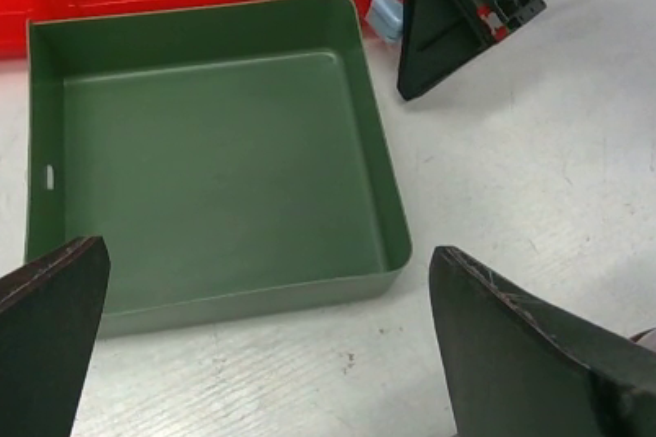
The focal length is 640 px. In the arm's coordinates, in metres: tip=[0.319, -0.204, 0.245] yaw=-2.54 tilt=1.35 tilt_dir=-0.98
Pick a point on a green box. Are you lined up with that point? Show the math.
Green box: pixel (209, 139)
Where the gripper would land if it went straight down: (268, 399)
Error right in the picture ≈ -0.043 m
Error up in the picture ≈ 0.160 m
Picture right, in the arm's axes = (cos(yaw), sin(yaw)) = (cos(-2.54), sin(-2.54)) = (-0.824, -0.566)
Picture up, in the arm's axes = (-sin(yaw), cos(yaw)) = (0.566, -0.824)
Move = error right × picture right + error up × picture up = -0.043 × (-0.824, -0.566) + 0.160 × (0.566, -0.824) = (0.126, -0.108) m
Goal = tip + move = (0.319, -0.204) + (0.126, -0.108) = (0.445, -0.312) m
Length of the move = √(0.126² + (-0.108)²) = 0.166 m
Lined up (within 0.02 m)? 0.166 ≥ 0.02, so no
